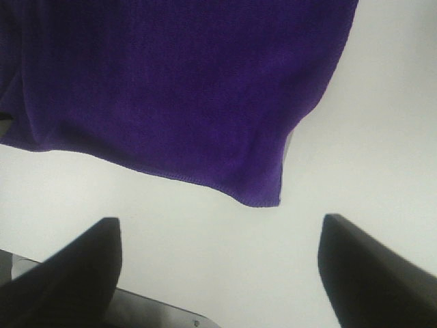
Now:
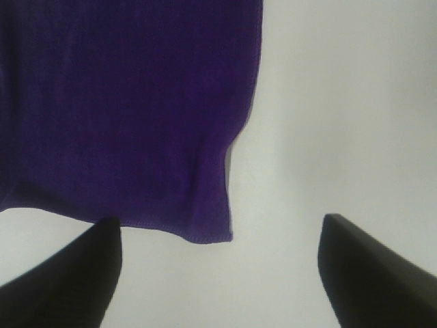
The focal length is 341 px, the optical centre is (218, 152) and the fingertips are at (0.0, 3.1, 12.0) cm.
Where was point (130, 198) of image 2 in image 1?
[183, 155]
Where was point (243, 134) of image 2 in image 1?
[309, 115]
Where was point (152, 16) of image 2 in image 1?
out of view
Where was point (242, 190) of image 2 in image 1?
[297, 163]
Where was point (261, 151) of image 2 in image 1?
[324, 134]
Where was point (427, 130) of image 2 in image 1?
out of view
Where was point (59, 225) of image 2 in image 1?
[109, 168]
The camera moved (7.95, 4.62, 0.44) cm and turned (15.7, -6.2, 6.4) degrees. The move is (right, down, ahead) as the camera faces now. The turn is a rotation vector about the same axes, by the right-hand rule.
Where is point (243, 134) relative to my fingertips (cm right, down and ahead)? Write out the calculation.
Same point in image 1: (309, 115)
Lens distortion: small
Corrected for the turn = (309, 115) rotated by (-15.7, 6.2, -6.4) degrees = (351, 197)
Disparity in x = 351 − 243 = 108 px
Pixels from centre = 351 − 218 = 133 px
Depth = (focal length × move right − pixels from centre × move ahead) ÷ disparity = (341 × 7.95 − 133 × 0.44) ÷ 108 = (2710.95 − 58.52) ÷ 108 = 2652.43 ÷ 108 = 24.6 cm
Right of the camera = (x − centre x) × depth ÷ focal length = (243 − 218) × 24.6 ÷ 341 = 1.8 cm
Down from the camera = (y − centre y) × depth ÷ focal length = (134 − 152) × 24.6 ÷ 341 = -1.3 cm
From the fingertips = (right, down, depth) − fingertips = (1.8, -1.3, 24.6) − (0.0, 3.1, 12.0) = (1.8, -4.4, 12.6) cm
Between the fingers? no
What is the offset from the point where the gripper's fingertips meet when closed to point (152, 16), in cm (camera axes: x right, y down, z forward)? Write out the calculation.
Same point in image 1: out of view, so can't triangulate
Depth ≈ 24.7 cm
Right of the camera ≈ -4.7 cm
Down from the camera ≈ -9.7 cm
From the fingertips = (right, down, depth) − fingertips = (-4.7, -9.7, 24.7) − (0.0, 3.1, 12.0) = (-4.7, -12.8, 12.7) cm
Between the fingers? no
